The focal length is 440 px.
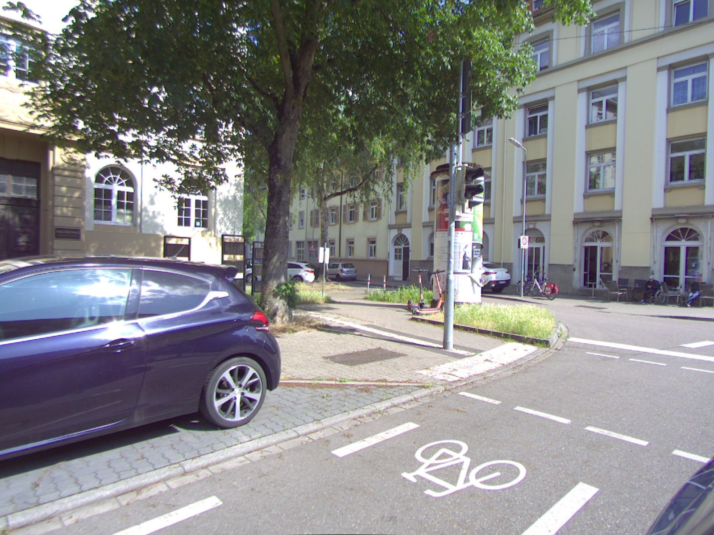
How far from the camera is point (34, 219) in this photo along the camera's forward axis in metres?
15.9

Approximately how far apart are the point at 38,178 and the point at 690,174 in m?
30.1

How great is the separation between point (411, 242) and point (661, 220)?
15840 millimetres

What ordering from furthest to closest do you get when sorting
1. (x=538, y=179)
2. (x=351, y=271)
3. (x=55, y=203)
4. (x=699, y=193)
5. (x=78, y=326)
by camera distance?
1. (x=351, y=271)
2. (x=538, y=179)
3. (x=699, y=193)
4. (x=55, y=203)
5. (x=78, y=326)

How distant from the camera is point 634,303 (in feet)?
63.9

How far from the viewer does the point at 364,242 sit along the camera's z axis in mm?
38521

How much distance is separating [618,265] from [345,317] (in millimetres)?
17935

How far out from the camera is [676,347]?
8.61 metres

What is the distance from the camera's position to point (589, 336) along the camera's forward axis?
955 centimetres

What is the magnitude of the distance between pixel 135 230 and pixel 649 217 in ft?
76.3

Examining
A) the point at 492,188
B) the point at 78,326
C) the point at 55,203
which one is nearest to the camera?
the point at 78,326

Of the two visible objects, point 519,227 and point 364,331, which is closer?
point 364,331

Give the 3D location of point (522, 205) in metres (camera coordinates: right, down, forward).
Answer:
(9.78, -3.55, 26.44)

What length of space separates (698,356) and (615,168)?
21810mm

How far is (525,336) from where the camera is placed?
28.8 feet

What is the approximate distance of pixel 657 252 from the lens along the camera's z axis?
834 inches

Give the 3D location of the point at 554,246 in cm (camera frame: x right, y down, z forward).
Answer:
(1090, -113, 2484)

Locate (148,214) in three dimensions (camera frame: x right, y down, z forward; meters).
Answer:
(-8.71, -2.14, 18.26)

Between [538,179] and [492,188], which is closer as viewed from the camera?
[538,179]

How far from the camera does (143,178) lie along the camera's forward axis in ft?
59.3

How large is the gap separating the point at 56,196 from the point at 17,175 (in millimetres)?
1551

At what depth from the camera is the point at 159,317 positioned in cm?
343

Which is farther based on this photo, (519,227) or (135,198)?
(519,227)
